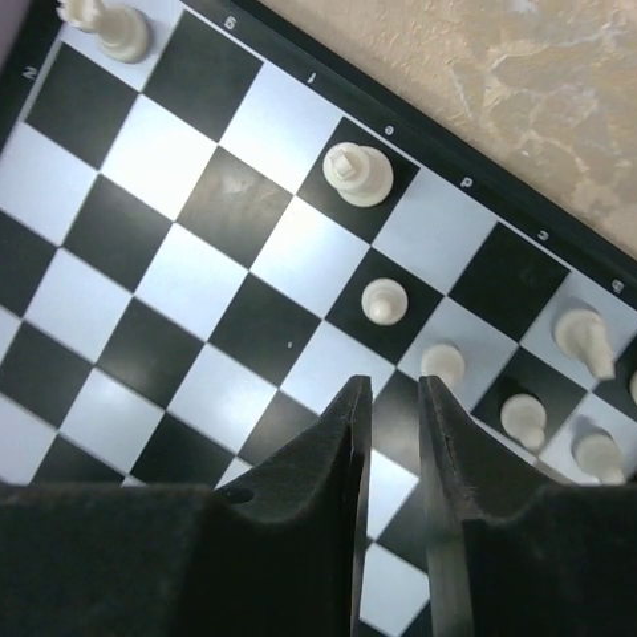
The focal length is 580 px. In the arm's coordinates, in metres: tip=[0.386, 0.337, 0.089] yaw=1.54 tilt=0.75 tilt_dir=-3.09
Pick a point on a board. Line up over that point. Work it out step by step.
Board: pixel (126, 335)
Where the gripper would land: (408, 345)
Error right in the picture: about -0.104 m
Error up in the picture: about 0.003 m
Picture right, in the arm's axes = (cos(yaw), sin(yaw)) = (cos(1.54), sin(1.54)) = (0.031, 1.000)
Picture up, in the arm's axes = (-sin(yaw), cos(yaw)) = (-1.000, 0.031)
Move = error right * picture right + error up * picture up = -0.104 * (0.031, 1.000) + 0.003 * (-1.000, 0.031) = (-0.006, -0.104) m
Goal = tip + move = (0.386, 0.337) + (-0.006, -0.104) = (0.380, 0.233) m
Length of the move = sqrt((-0.006)^2 + (-0.104)^2) = 0.104 m
Already lined up (within 0.02 m)? 0.104 >= 0.02, so no
